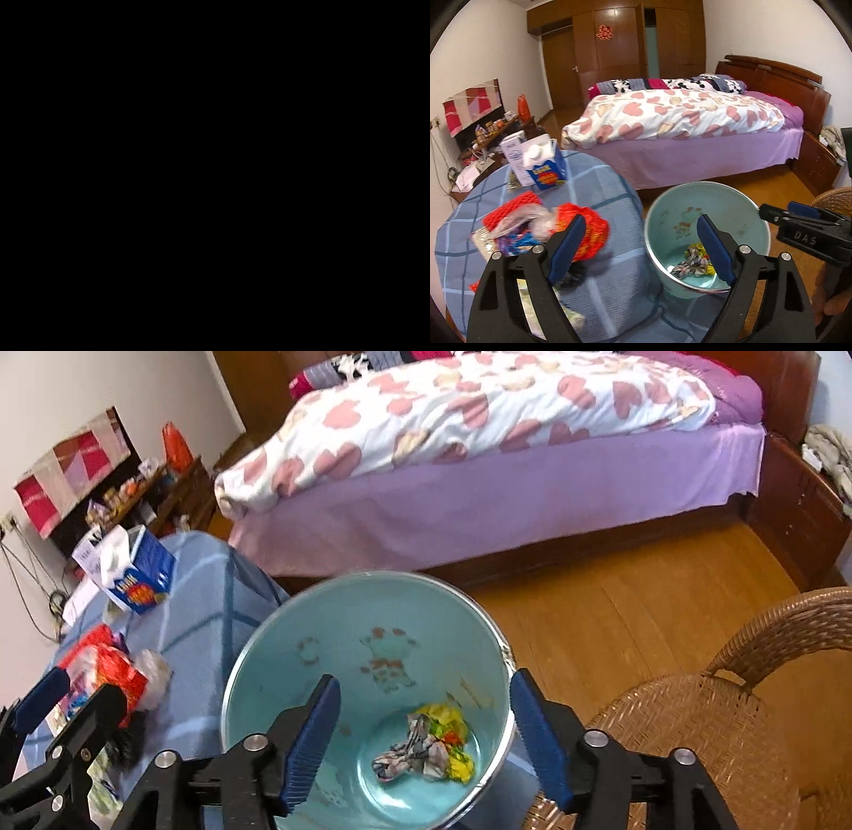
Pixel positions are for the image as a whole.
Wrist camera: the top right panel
farther from viewpoint the blue checked table at (599,190) vs the bed at (694,132) ... the bed
farther from viewpoint point (531,238) vs point (657,60) ... point (657,60)
farther from viewpoint point (658,267) vs point (665,115) ... point (665,115)
farther from viewpoint point (727,202) vs point (613,150) ... point (613,150)
point (701,193) distance to camera ... 32.8 cm
estimated 3D distance, the blue checked table at (599,190) to the bed at (694,132) ... 62.5 cm
point (665,115) ↔ point (613,150) distance ... 31.1 cm
